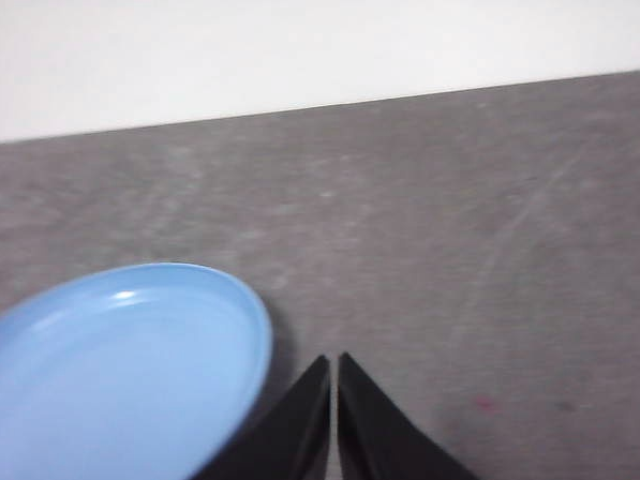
[request] Along the tool's pointing axis, how far past the tip is the blue plate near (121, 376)? Answer in cm.
[reply] 14.4 cm
[request] The blue plate — how much sideways and how much up or down to line up? Answer in cm.
[reply] left 12.8 cm, down 10.4 cm
